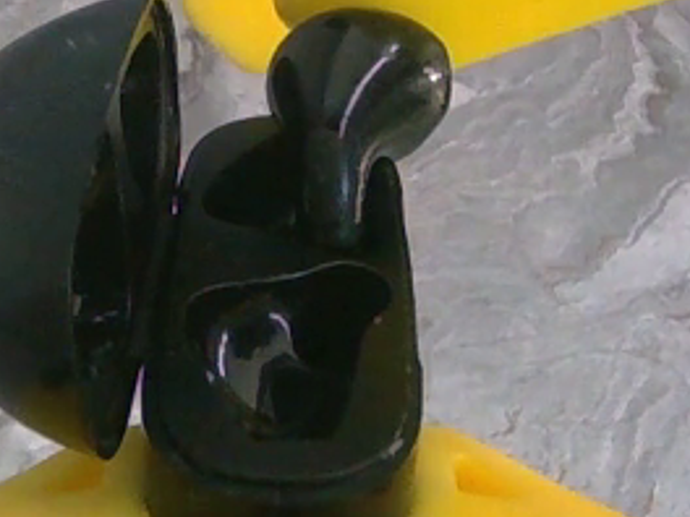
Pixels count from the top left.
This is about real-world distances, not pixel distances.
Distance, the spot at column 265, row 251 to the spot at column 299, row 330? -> 0.007m
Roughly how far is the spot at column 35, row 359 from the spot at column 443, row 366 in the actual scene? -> 0.302m
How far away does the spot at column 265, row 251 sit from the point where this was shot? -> 0.085m
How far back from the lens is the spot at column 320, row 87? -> 0.085m
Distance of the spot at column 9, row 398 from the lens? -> 0.068m
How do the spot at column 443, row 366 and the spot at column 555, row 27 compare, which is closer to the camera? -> The spot at column 555, row 27
